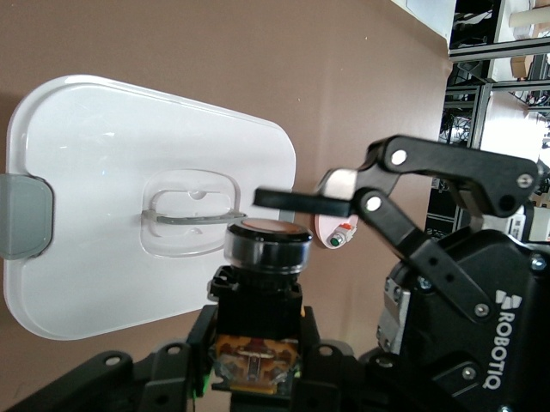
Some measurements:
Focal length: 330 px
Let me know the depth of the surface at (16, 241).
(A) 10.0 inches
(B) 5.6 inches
A
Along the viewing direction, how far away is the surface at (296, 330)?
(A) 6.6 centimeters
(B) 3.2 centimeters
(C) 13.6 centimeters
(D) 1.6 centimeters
C
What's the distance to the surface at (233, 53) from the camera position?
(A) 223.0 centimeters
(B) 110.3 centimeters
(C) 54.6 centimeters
C
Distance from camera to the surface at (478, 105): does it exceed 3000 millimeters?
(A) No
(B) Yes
A
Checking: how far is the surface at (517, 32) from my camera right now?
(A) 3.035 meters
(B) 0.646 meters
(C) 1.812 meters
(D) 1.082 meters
C
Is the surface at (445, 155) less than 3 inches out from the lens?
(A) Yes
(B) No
B
